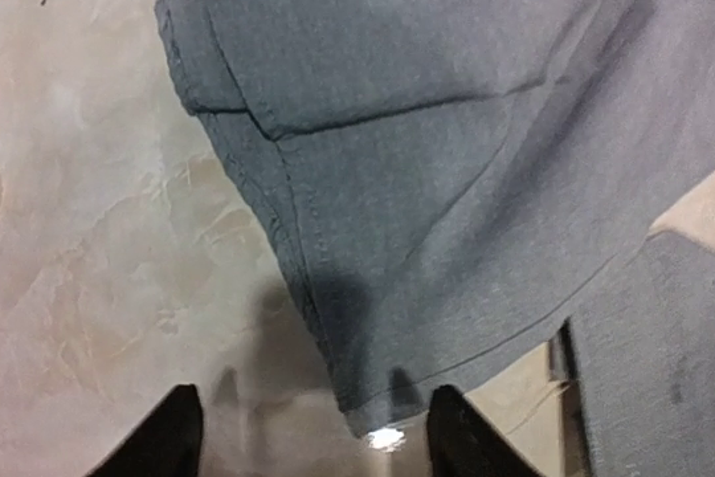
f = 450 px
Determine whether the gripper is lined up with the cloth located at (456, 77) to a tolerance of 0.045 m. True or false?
false
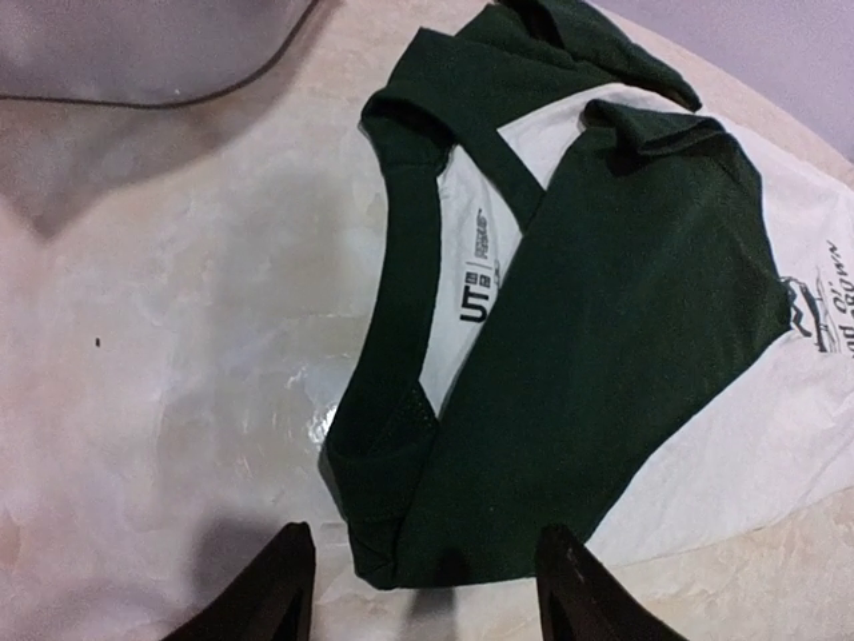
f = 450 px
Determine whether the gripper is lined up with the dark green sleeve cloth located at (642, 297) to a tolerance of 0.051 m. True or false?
false
